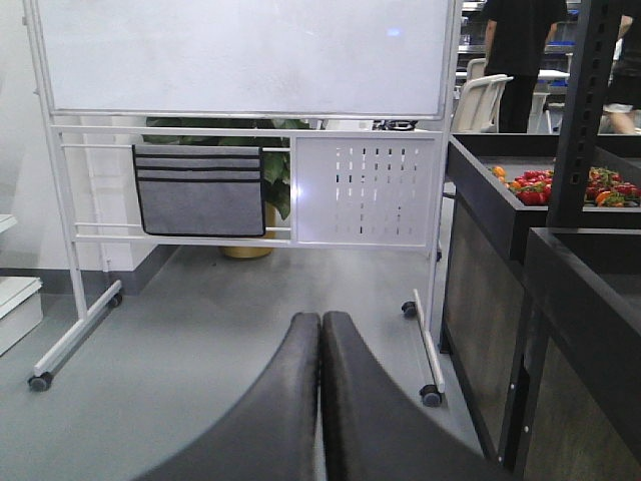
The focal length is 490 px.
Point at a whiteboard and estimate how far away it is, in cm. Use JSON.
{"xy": [328, 57], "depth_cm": 141.7}
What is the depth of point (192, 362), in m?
1.697
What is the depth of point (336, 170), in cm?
152.5
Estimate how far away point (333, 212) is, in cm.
157.7
